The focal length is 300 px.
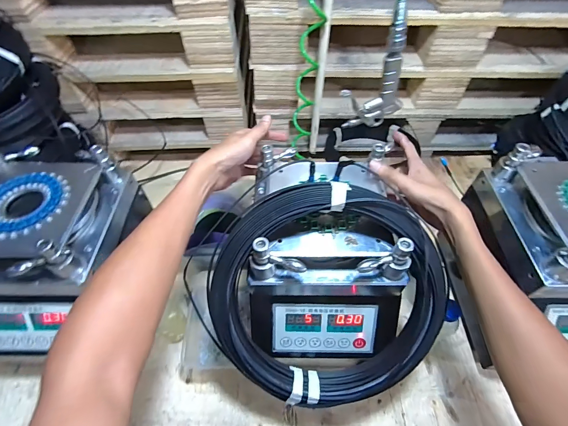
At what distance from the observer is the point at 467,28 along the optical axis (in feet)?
2.322

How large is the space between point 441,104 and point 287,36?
0.480m

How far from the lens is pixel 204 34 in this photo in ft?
2.413

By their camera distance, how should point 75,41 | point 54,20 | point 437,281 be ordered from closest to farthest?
point 437,281 < point 54,20 < point 75,41

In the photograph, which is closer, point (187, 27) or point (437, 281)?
point (437, 281)

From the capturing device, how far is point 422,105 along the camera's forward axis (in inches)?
34.09

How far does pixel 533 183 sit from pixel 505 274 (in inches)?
7.35

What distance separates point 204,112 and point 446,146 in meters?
0.784

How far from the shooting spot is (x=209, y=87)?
2.786ft

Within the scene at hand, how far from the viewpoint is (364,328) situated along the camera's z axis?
1.489 feet

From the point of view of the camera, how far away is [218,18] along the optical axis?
711mm

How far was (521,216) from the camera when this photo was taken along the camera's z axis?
0.465 m

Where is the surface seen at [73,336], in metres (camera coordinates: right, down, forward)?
(-0.165, 0.097, 0.238)

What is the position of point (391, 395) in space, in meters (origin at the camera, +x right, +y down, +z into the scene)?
(0.186, 0.317, 0.529)

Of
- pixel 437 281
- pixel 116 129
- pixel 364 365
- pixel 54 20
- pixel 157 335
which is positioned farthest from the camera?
pixel 116 129

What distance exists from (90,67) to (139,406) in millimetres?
793

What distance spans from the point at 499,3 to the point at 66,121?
105.3cm

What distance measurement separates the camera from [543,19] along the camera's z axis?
0.675 m

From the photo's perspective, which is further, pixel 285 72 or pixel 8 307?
pixel 285 72

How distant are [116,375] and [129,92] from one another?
2.892ft

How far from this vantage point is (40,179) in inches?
18.29

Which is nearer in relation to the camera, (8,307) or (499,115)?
(8,307)

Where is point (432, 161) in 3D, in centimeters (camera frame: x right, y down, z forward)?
(42.5, -14.7, 87.1)
